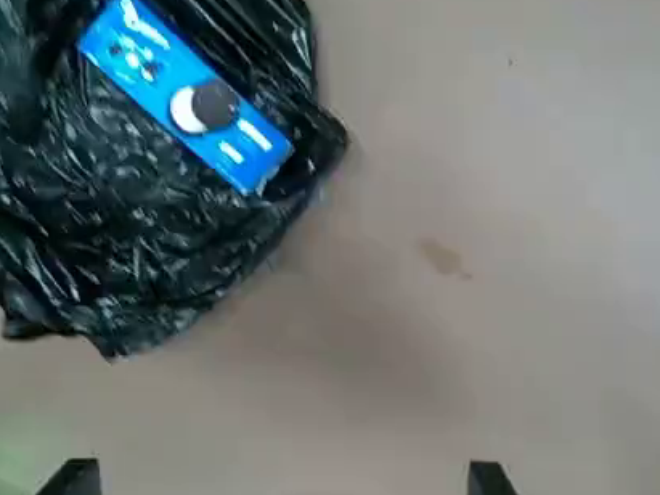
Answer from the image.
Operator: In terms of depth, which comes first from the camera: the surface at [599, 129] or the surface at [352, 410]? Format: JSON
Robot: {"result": "surface at [599, 129]"}
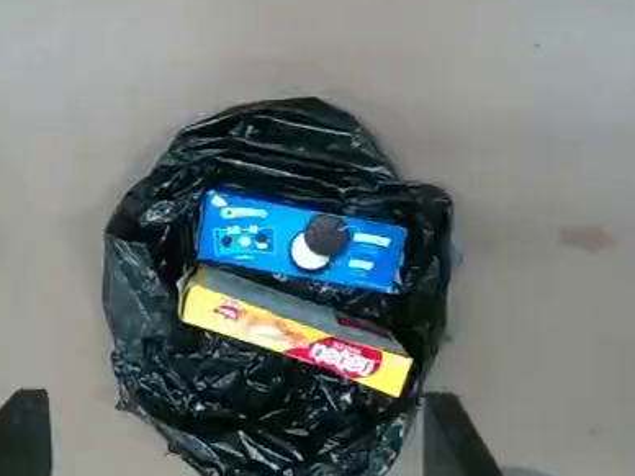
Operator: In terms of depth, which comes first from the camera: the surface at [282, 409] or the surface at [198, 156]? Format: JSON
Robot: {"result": "surface at [198, 156]"}
